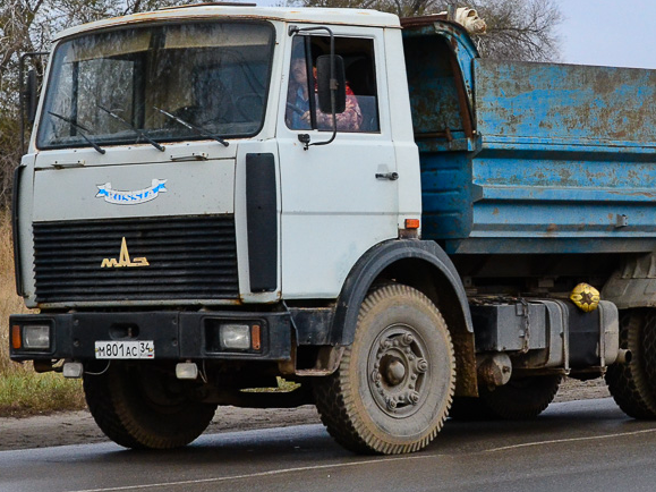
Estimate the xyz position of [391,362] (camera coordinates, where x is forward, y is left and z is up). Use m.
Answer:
(10.02, -0.41, -0.75)

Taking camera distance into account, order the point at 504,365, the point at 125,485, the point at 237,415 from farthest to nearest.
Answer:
the point at 237,415, the point at 504,365, the point at 125,485

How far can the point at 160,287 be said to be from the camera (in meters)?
9.64

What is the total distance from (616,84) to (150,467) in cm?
439

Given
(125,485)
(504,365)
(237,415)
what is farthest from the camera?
(237,415)

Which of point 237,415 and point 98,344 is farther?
point 237,415

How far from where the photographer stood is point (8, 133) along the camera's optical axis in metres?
35.3

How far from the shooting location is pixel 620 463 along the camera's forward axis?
31.3 ft

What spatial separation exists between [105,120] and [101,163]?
13.3 inches

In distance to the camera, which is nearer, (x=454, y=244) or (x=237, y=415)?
(x=454, y=244)

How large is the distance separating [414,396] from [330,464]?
30.1 inches

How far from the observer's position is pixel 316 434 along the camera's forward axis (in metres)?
12.0

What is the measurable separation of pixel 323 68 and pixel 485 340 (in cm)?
240

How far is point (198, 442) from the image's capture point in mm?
11668

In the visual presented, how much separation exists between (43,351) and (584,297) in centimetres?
400

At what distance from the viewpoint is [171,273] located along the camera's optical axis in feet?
31.5

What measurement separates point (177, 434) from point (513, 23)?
47.1 m

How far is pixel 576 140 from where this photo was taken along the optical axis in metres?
10.9

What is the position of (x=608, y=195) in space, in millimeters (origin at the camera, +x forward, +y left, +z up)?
(11196, -2057, 368)

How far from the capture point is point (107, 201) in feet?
32.2

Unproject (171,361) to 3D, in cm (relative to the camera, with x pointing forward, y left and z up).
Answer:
(978, 98, -72)

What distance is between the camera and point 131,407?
10.8 meters

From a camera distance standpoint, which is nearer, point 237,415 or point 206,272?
point 206,272
